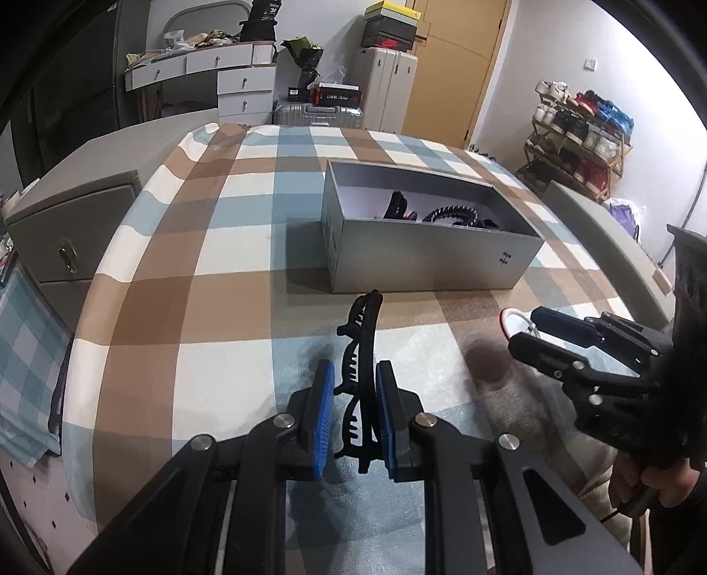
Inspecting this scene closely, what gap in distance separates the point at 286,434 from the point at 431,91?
8.101ft

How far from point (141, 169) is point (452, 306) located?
1.222 feet

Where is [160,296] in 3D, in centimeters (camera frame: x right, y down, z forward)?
(-14.8, -0.5, 16.9)

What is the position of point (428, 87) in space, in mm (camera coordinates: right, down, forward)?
(605, -1743, 1643)

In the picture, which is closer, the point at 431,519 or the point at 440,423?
the point at 431,519

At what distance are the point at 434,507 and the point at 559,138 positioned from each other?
1944 millimetres

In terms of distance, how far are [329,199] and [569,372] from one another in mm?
199

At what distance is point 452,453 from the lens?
0.206ft

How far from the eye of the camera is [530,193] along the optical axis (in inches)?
18.94

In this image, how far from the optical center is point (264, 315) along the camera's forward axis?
176mm

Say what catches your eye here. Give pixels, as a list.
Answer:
- beaded bracelet (450, 214)

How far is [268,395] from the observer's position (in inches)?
5.58

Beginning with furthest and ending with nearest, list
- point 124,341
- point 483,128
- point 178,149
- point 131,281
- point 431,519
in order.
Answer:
1. point 483,128
2. point 178,149
3. point 131,281
4. point 124,341
5. point 431,519

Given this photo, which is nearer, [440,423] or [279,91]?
[440,423]

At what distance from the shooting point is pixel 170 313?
162 millimetres

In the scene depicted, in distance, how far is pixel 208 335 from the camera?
15.8 cm

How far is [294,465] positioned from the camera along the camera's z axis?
6.5cm

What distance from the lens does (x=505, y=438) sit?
65 mm
